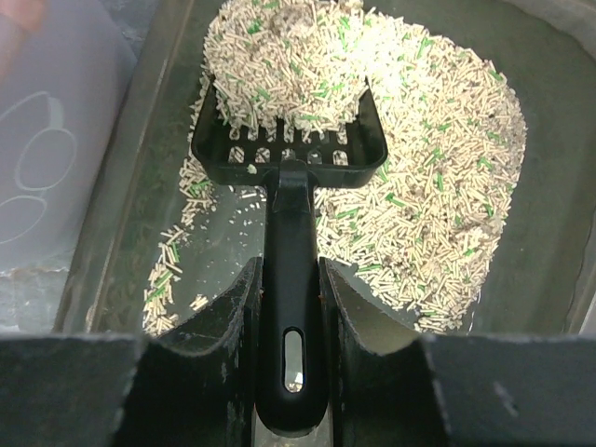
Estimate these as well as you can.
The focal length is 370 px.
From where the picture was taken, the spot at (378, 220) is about 25 cm away.
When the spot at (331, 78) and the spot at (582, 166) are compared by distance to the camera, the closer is the spot at (331, 78).
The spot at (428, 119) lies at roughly 24 cm from the camera.
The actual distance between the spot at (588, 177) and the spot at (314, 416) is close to 25 cm.
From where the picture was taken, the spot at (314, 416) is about 10 cm away.
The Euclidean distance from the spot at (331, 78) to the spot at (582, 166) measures 18 cm.
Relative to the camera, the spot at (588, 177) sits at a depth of 24 cm.
